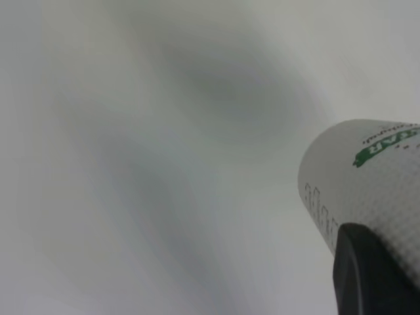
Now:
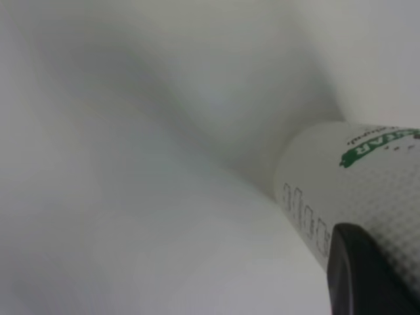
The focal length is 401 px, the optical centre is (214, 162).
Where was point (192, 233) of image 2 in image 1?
[248, 180]
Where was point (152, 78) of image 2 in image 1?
[215, 77]
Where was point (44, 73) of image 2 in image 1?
[151, 80]
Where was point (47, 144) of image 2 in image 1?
[154, 124]
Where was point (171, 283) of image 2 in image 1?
[236, 215]
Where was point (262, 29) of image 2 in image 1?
[287, 37]
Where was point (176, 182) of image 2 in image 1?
[235, 145]
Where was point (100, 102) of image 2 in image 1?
[184, 95]
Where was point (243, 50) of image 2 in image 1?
[275, 53]
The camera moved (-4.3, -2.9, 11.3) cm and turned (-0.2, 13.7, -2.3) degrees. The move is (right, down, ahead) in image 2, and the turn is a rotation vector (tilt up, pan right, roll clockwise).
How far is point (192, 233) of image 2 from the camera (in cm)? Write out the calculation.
Same point in image 1: (248, 180)
Lens distortion: small
Without the rotation = (248, 180) rotated by (0.2, -13.7, 2.3) degrees = (151, 178)
Disparity in y = 178 − 233 = -55 px
Pixels from centre = 178 − 162 = 16 px
Depth = (focal length × move down − pixels from centre × move ahead) / disparity = (401 × (-2.9) − 16 × 11.3) / (-55) = (-1162.9 − 180.8) / (-55) = -1343.7 / (-55) = 24.4 cm
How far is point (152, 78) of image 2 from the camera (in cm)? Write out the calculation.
Same point in image 1: (215, 77)
Lens distortion: small
Without the rotation = (215, 77) rotated by (0.2, -13.7, 2.3) degrees = (121, 71)
Disparity in x = 121 − 152 = -31 px
Pixels from centre = 121 − 214 = -93 px
Depth = (focal length × move right − pixels from centre × move ahead) / disparity = (401 × (-4.3) − (-93) × 11.3) / (-31) = (-1724.3 − (-1050.9)) / (-31) = -673.4 / (-31) = 21.7 cm
